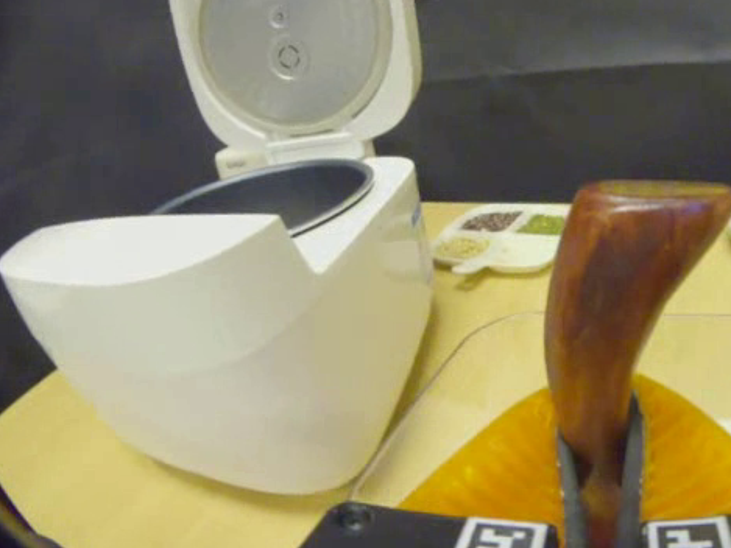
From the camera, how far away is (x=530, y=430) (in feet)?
0.371

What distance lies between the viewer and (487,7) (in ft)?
2.010

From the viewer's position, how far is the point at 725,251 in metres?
0.389

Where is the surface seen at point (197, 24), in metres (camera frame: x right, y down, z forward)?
(-0.171, -0.219, 0.372)

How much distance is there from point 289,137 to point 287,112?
25 millimetres

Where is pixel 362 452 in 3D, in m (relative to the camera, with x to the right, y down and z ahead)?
(-0.010, 0.102, 0.247)

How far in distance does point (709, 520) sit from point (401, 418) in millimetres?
278

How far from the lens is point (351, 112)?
1.258ft

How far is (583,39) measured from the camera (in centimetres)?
56.6

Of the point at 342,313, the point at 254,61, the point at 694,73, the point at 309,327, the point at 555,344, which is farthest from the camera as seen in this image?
the point at 694,73

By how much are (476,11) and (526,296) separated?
1.594 ft

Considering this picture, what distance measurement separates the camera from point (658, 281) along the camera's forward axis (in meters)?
0.076

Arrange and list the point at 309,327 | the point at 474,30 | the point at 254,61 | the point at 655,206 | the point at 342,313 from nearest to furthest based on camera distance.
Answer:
1. the point at 655,206
2. the point at 309,327
3. the point at 342,313
4. the point at 254,61
5. the point at 474,30

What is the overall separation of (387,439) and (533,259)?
10.62 inches

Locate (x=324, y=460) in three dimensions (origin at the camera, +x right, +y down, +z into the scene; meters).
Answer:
(-0.029, 0.102, 0.235)

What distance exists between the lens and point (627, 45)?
53.9 cm

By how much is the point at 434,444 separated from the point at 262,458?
0.115 meters

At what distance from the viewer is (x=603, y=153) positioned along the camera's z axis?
24.74 inches

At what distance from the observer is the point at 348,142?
399mm

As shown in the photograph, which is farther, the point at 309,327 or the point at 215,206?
the point at 215,206

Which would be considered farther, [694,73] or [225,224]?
[694,73]

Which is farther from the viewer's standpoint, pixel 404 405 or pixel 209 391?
pixel 404 405

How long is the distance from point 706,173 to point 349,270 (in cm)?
59.1
